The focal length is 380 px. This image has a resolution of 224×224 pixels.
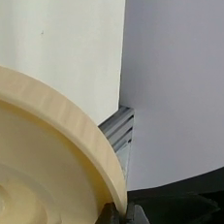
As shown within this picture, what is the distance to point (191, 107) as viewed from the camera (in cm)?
76.1

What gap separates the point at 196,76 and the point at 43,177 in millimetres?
629

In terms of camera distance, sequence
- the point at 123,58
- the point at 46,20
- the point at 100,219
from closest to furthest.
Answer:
the point at 100,219 < the point at 46,20 < the point at 123,58

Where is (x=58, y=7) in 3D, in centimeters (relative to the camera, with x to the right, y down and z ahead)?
(-6.6, -12.9, 49.4)

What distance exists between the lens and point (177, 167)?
827 mm

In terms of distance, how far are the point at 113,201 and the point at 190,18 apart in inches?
24.27

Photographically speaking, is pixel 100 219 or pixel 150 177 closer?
pixel 100 219

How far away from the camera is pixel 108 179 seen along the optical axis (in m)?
0.13

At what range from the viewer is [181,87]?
756 millimetres

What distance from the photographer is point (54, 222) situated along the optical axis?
0.15m

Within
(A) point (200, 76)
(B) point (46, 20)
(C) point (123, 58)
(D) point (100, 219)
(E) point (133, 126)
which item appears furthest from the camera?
(E) point (133, 126)

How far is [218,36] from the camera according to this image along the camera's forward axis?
0.69m

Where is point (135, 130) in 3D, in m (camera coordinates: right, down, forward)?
(0.052, 0.041, 0.839)

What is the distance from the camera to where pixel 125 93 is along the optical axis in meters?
0.82

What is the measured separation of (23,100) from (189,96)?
66.5cm

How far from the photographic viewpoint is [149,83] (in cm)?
78.4

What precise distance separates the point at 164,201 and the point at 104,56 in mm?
457

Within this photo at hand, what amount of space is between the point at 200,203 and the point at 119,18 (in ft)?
1.65

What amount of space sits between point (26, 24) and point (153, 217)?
0.985ft

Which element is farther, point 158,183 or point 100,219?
point 158,183

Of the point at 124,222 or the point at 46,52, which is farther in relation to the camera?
the point at 46,52

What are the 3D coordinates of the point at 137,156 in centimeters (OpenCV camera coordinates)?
(5.8, 10.3, 86.2)

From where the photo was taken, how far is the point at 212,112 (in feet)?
2.45
